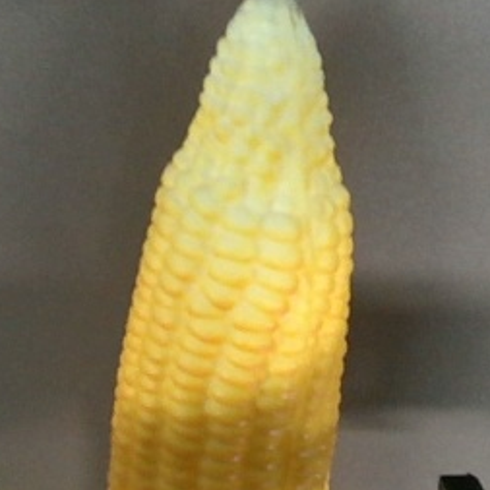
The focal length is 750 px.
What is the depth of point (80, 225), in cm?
16.6
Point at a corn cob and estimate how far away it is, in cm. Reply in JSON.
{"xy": [223, 425], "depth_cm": 13.2}
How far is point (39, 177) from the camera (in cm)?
16.2
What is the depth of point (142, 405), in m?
0.138
